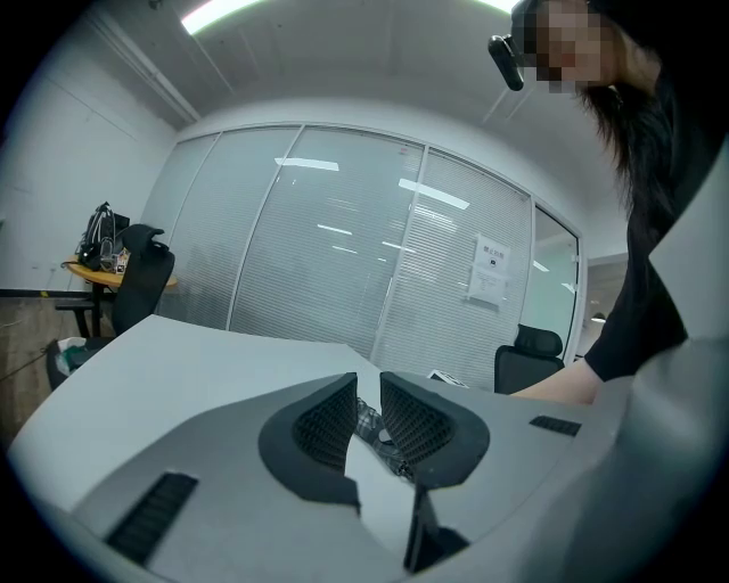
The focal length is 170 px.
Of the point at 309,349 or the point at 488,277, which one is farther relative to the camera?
the point at 488,277

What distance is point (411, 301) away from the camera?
105.5 cm

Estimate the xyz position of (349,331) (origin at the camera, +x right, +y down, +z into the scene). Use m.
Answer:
(-0.101, 0.255, 1.054)

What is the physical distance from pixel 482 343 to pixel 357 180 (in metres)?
1.433

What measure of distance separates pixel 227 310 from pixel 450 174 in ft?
6.310

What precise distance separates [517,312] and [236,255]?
2116mm

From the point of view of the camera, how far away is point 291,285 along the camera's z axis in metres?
1.058

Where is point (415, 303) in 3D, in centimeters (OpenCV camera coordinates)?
(31.3, 7.8, 105.5)

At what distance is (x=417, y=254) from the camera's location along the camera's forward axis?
106.0 cm

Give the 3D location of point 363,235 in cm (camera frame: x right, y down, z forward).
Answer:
(-0.9, -35.7, 106.4)

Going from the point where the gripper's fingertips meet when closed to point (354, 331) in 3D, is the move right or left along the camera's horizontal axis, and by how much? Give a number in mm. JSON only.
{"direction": "left", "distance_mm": 73}

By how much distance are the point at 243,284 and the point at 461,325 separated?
1.519m

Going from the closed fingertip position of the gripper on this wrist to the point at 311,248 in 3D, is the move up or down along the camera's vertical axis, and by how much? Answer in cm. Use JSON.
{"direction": "up", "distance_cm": 32.6}

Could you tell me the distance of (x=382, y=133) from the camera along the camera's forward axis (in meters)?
1.060

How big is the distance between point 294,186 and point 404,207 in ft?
2.602

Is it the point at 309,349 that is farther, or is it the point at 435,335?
the point at 435,335

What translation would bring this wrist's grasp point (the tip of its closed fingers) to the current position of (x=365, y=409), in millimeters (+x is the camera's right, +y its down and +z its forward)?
(-8, 222, 244)

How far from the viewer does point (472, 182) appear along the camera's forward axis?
1.069 m

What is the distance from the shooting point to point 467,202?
1.065m

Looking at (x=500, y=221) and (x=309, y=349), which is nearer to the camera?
(x=309, y=349)

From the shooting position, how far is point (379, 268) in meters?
1.061

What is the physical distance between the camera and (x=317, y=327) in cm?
105.4

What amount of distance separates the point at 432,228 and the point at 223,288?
1525 mm

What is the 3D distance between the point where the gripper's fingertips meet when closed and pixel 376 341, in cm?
96.8

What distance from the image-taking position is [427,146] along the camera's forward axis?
41.65 inches
